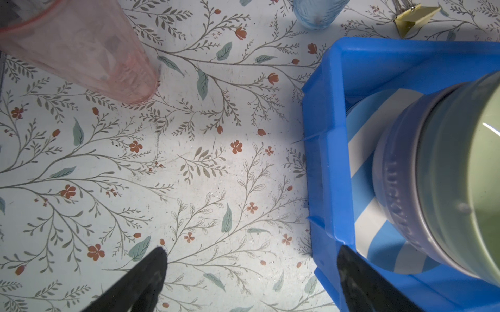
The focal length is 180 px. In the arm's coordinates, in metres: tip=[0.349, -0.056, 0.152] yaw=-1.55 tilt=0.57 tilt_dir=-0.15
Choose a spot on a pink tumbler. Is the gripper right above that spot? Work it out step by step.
Pink tumbler: pixel (73, 37)
Where the gripper would land: (237, 208)
Gap right in the image ≈ -0.107 m
Gap up in the image ≈ 0.122 m
Image right, in the arm's axes = (cos(yaw), sin(yaw)) = (cos(-1.55), sin(-1.55)) = (0.021, -1.000)
Image up, in the arm's axes = (-sin(yaw), cos(yaw)) = (1.000, 0.021)
Move = gap right × image right + gap up × image up = -0.107 × (0.021, -1.000) + 0.122 × (1.000, 0.021) = (0.120, 0.110) m
New position = tip + move = (0.349, -0.056) + (0.120, 0.110) = (0.469, 0.054) m
Distance to move = √(0.120² + 0.110²) = 0.163 m
Lined up (within 0.02 m)? 0.163 ≥ 0.02, so no
